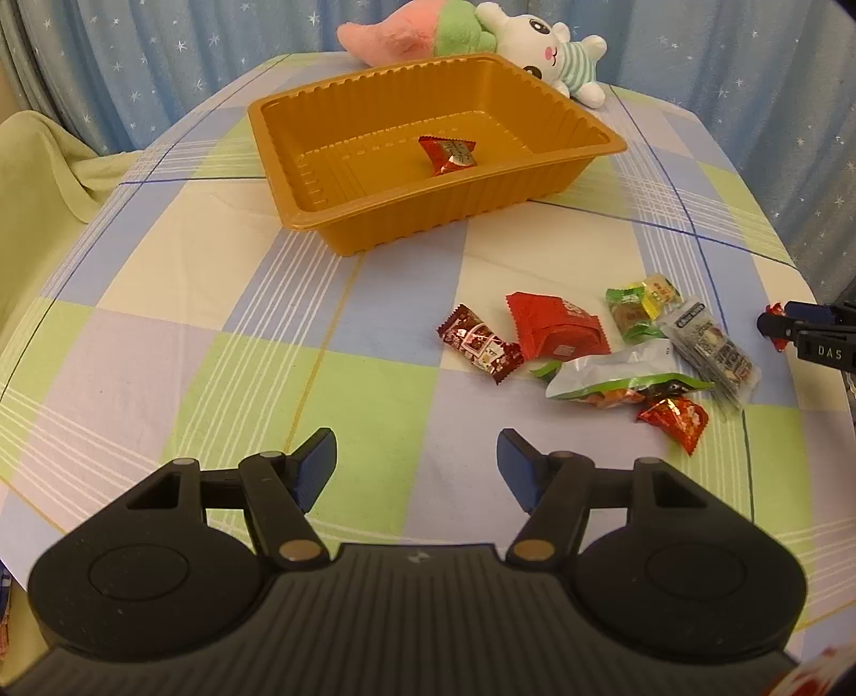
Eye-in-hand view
Input: Let's figure out how wide the dark red foil candy at column 465, row 332 is. Use inches.
Output: 0.8 in.
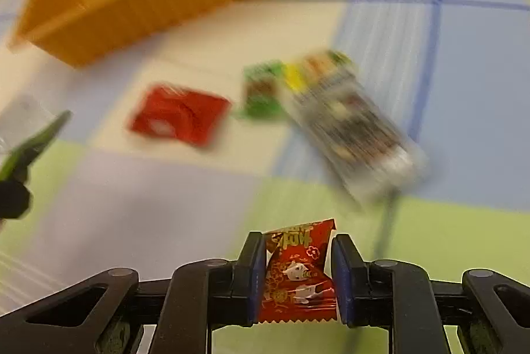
Input: Let's figure out how wide the packet at column 372, row 156 is. Use inches.
Output: 1.5 in.
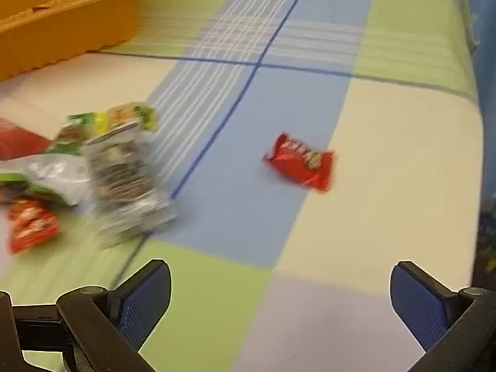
Input: Let's figure out how wide the red candy at column 292, row 158 is. Use inches.
Output: 0.9 in.
